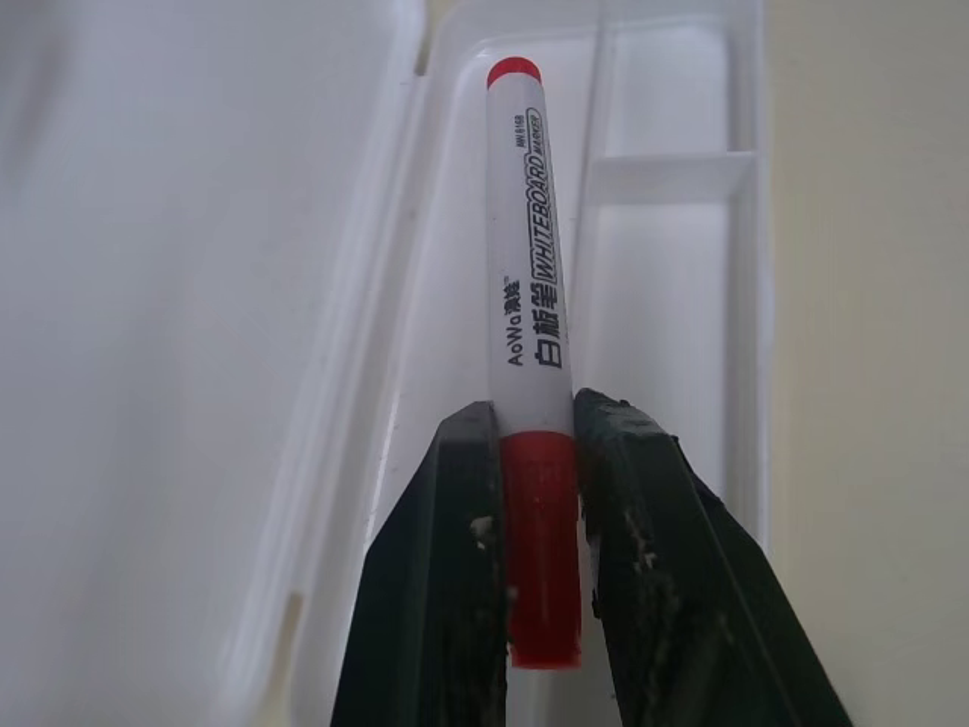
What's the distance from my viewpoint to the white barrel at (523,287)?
10.4 cm
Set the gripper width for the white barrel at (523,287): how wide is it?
1.3 cm
